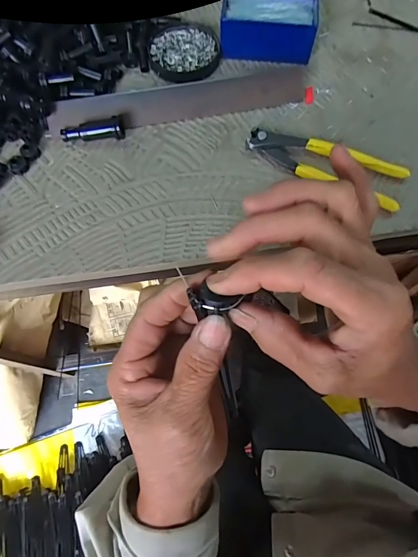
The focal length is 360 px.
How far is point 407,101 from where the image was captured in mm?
410

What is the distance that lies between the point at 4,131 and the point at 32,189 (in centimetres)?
7.6

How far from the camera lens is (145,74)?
430 mm

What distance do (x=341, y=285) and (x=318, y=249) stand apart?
2.1cm

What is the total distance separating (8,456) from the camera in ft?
3.293

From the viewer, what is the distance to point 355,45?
1.467ft

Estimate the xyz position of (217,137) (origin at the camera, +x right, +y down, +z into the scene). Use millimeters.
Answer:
(9, -156, 393)

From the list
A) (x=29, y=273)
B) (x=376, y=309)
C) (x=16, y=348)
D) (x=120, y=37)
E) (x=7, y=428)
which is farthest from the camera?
(x=7, y=428)

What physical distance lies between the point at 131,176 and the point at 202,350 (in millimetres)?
260

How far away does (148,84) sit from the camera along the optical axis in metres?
0.426

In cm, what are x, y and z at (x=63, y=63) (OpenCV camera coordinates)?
(-16.2, -24.0, 39.6)

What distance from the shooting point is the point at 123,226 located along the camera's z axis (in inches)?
13.83

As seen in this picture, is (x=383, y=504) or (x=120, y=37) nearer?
(x=383, y=504)

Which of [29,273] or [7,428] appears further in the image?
[7,428]

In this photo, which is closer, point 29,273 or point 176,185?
point 29,273

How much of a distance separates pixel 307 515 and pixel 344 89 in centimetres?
48.3

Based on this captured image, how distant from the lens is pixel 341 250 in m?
0.156

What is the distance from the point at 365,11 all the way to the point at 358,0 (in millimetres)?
23

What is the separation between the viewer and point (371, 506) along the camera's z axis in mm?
387

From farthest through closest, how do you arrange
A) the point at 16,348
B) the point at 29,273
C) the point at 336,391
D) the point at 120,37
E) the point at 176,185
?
the point at 16,348, the point at 120,37, the point at 176,185, the point at 29,273, the point at 336,391

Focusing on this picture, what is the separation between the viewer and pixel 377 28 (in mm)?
460

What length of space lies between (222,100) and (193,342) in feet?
1.063

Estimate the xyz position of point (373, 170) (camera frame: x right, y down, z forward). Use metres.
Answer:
(0.171, -0.112, 0.370)
